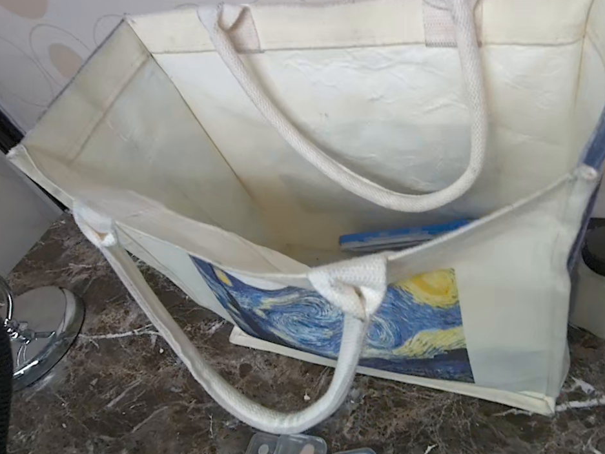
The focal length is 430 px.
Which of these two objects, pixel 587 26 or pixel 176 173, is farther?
pixel 176 173

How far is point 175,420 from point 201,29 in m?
0.361

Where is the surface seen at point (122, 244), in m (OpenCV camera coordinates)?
(-0.101, 0.011, 0.281)

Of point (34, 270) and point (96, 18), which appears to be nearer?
point (96, 18)

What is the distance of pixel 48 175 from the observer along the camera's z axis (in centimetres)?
31.3

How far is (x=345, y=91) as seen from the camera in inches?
12.90

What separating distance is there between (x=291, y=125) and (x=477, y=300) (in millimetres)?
200

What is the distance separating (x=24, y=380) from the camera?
1.957ft

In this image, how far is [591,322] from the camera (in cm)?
35.7

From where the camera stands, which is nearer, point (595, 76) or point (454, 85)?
point (595, 76)

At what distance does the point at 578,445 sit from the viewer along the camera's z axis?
0.319 m

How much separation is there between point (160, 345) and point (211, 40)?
1.151ft

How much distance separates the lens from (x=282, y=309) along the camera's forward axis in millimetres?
314

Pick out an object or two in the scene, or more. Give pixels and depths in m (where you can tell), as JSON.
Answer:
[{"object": "canvas bag", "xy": [509, 315], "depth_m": 0.246}, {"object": "blue case", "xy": [402, 237]}, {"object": "jar", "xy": [600, 289], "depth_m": 0.324}]

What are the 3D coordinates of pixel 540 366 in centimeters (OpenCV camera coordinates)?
(17.2, 9.4, 28.0)

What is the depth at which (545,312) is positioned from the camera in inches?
9.01

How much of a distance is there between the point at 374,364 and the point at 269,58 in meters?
0.236

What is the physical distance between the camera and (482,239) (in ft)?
0.665
